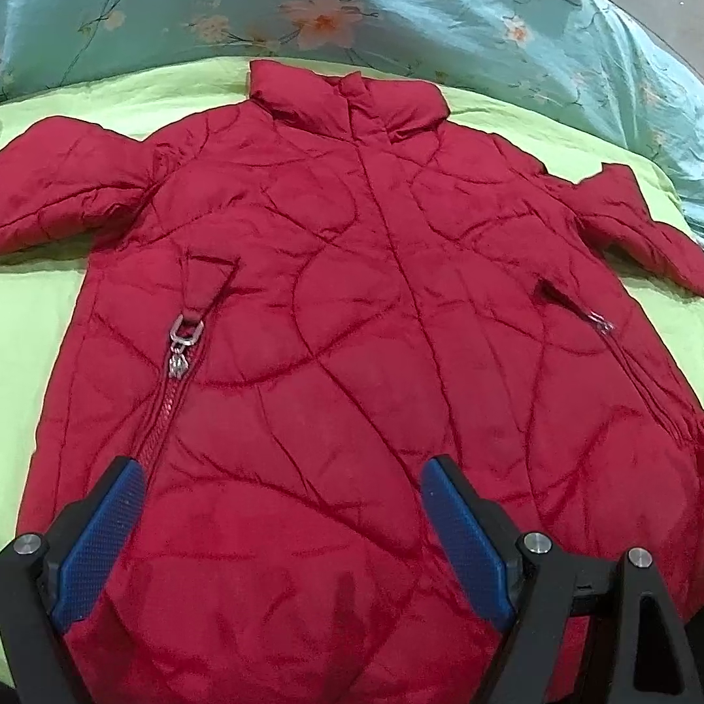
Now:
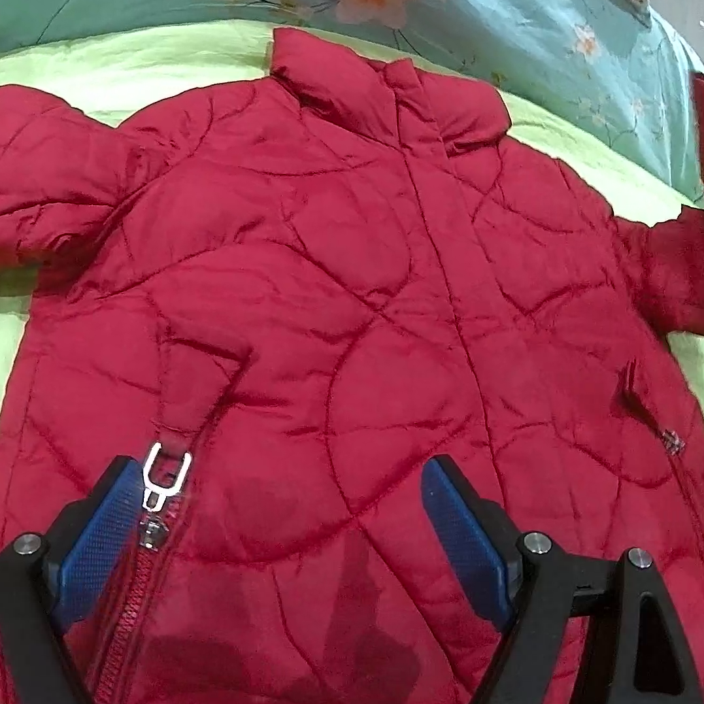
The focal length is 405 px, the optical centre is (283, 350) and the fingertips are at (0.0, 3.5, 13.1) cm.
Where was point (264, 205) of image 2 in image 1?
[248, 184]
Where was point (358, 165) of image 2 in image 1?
[318, 155]
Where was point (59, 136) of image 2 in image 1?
[105, 146]
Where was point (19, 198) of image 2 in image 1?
[81, 186]
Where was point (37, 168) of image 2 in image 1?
[93, 166]
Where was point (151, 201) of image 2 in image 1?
[170, 186]
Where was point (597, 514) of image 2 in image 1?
[521, 365]
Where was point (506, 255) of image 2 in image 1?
[436, 204]
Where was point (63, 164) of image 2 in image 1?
[110, 163]
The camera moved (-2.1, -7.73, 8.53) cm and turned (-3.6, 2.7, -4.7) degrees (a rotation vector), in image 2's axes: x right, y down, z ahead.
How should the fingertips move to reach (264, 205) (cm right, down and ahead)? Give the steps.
Match in image 1: (248, 184)
Lens distortion: too large to triangulate
Depth ~ 21.8 cm
Right of the camera ~ -1.0 cm
Down from the camera ~ -8.2 cm
From the fingertips = (right, down, depth) - fingertips = (-1.0, -8.2, 21.8) - (0.0, 3.5, 13.1) = (-1.0, -11.7, 8.7) cm
Between the fingers? no
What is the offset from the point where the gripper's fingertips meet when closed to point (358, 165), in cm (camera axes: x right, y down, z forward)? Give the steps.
Match in image 1: (318, 155)
Lens distortion: large, but it mostly cancels out here
Corrected for the turn = (318, 155) rotated by (3.6, -2.7, 4.7) degrees = (317, 126)
Shift in x = 317 - 358 = -41 px
Pixels from centre = 317 - 283 = 34 px
Depth = (focal length * move right - pixels from centre * move ahead) / shift = (405 * (-2.1) - 34 * 8.53) / (-41) = (-850.5 - 290.02) / (-41) = -1140.52 / (-41) = 27.8 cm
Right of the camera ~ 5.7 cm
Down from the camera ~ -14.0 cm
From the fingertips = (right, down, depth) - fingertips = (5.7, -14.0, 27.8) - (0.0, 3.5, 13.1) = (5.7, -17.5, 14.7) cm
Between the fingers? no
